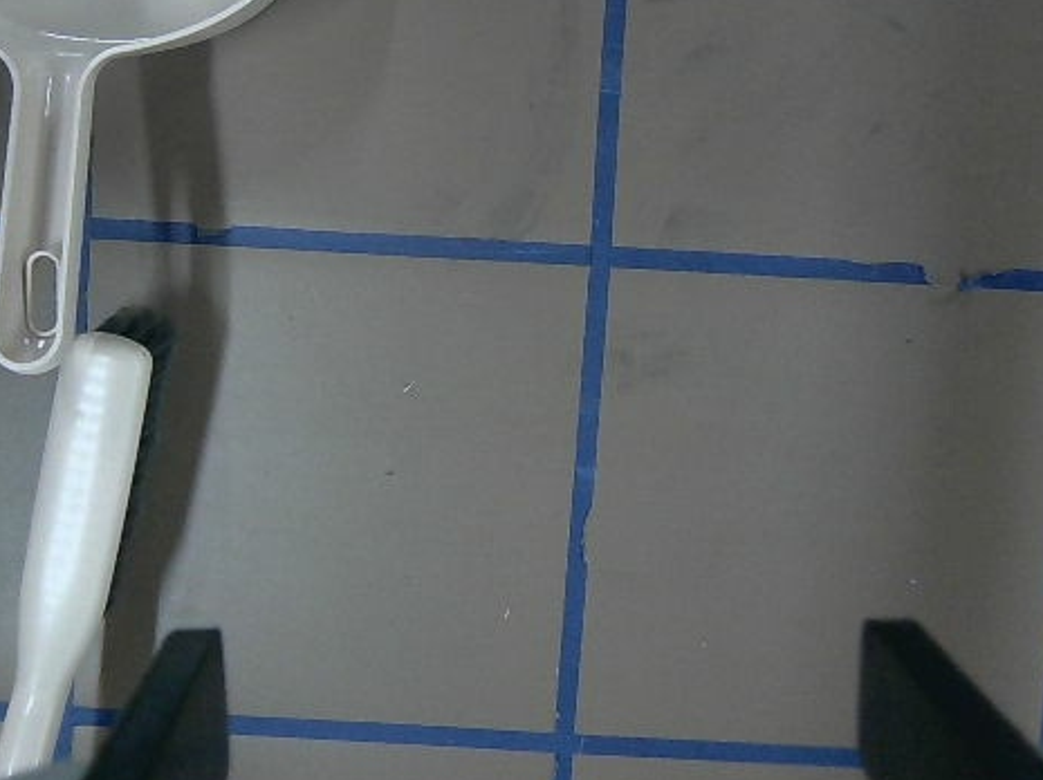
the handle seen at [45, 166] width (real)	3.0 cm
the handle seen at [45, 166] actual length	12.7 cm
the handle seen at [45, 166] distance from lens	41.0 cm
